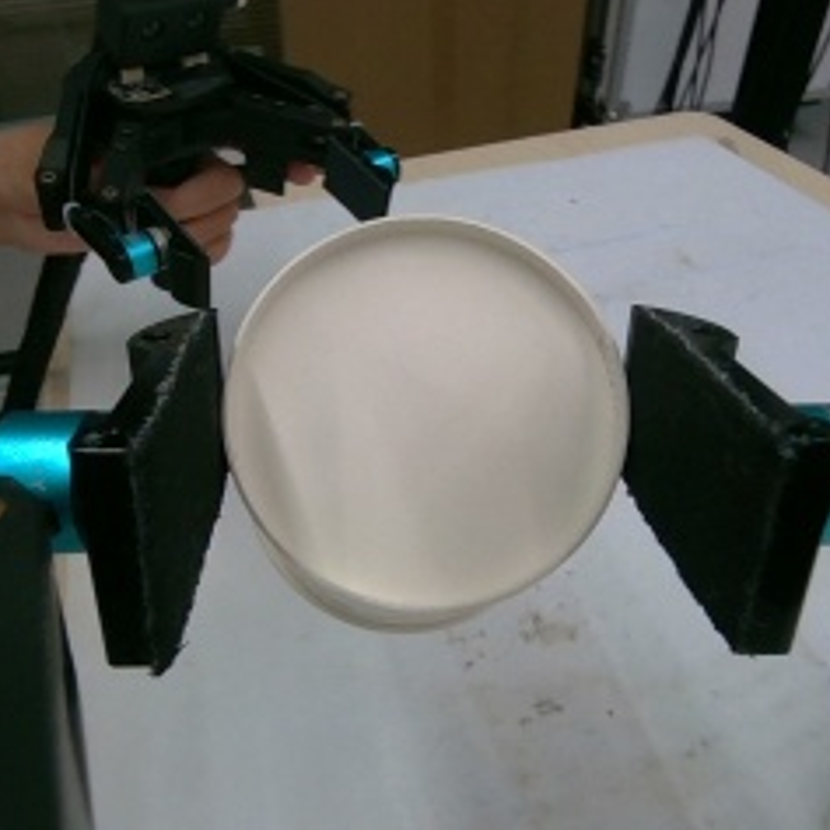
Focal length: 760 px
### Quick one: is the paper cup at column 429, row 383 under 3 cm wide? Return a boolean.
false

